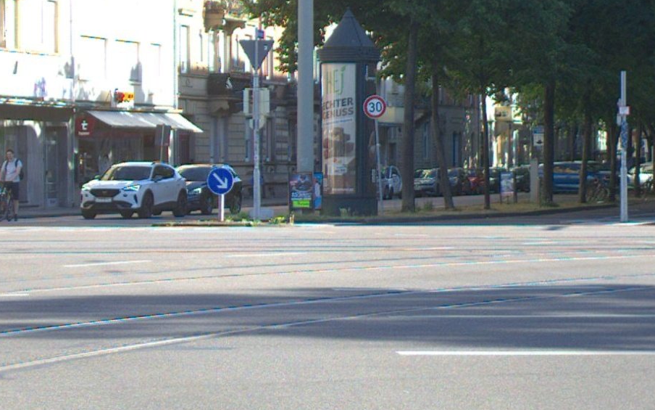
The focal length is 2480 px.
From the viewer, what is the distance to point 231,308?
69.9ft

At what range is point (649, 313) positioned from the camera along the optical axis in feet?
68.2

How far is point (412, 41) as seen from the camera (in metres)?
74.8

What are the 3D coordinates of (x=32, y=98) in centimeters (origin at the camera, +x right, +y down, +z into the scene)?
(-947, -339, 7955)

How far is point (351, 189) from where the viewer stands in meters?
65.3

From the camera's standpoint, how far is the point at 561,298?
2250 cm

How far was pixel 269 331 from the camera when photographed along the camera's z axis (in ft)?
61.4

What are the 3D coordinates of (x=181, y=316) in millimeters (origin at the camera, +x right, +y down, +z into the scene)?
(-1204, 907, 20452)

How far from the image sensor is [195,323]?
19.5 metres

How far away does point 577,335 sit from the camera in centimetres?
1871

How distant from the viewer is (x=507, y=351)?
17319mm

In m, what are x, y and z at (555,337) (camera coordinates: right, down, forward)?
(1.70, 0.97, 18.52)
